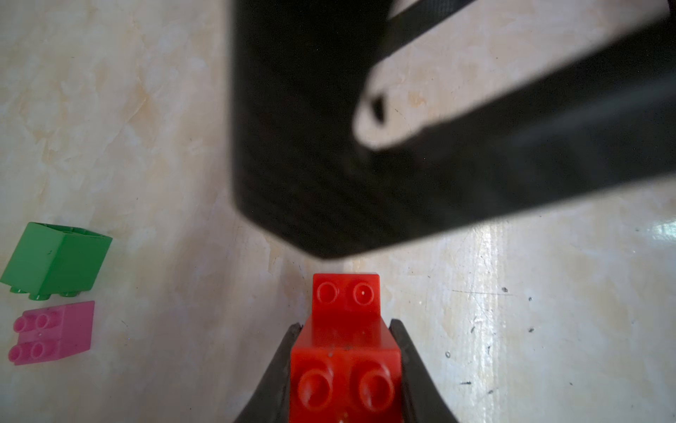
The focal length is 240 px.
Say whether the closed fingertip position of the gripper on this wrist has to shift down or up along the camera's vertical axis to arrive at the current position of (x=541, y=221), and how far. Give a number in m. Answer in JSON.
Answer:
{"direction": "up", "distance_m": 0.038}

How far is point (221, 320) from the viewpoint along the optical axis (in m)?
0.17

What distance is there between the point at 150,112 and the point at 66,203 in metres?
0.10

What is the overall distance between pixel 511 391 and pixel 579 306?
0.216 ft

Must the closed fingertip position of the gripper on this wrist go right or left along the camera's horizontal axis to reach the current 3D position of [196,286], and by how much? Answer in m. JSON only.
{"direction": "left", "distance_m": 0.106}

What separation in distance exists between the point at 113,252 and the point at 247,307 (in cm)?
11.7

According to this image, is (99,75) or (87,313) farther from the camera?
(99,75)

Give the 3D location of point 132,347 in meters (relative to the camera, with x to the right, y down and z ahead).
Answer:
(-0.148, 0.096, 0.168)

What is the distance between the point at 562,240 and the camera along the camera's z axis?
15.8cm

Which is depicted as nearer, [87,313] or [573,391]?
[573,391]

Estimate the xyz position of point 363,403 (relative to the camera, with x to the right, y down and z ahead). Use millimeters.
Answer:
(6, 49, 62)

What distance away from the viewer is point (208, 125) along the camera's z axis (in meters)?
0.20

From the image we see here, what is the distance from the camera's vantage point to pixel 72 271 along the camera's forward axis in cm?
16.6

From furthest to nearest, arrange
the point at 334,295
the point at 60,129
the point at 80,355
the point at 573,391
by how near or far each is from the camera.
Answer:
the point at 60,129 → the point at 80,355 → the point at 573,391 → the point at 334,295

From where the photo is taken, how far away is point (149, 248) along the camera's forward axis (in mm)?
182

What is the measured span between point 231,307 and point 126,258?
0.305ft

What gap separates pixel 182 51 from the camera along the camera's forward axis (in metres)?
0.22

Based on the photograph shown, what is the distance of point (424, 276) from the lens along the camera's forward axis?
161 mm

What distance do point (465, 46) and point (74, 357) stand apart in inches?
14.59

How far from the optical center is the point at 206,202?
0.19 metres

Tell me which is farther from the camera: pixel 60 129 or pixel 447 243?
pixel 60 129

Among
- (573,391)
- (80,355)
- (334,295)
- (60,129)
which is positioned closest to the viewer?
(334,295)

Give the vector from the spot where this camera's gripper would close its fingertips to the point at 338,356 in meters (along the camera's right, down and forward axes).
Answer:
(-0.001, -0.010, -0.029)

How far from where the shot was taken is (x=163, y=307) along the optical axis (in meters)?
0.17

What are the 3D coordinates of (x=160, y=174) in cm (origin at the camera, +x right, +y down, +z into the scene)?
(-14.9, -2.1, 19.4)

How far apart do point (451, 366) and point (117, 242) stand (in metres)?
0.26

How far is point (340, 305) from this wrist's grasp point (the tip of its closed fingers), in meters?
0.01
